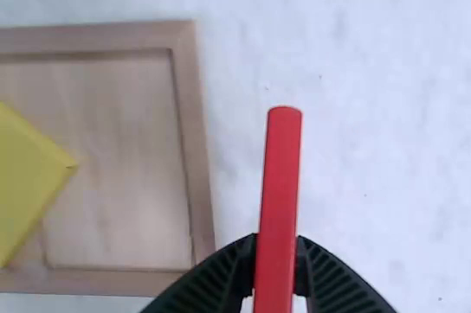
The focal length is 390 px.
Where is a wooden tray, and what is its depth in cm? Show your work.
Location: (110, 90)
Endpoints: (107, 24), (107, 294)
Apparent size = 294 - 24 = 270 px
Actual size ~ 13.1 cm
Distance = focal length * actual size / apparent size = 390 * 13.1 / 270 = 18.9 cm
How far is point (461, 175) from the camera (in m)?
0.181
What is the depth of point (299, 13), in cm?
16.9
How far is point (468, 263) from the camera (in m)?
0.192
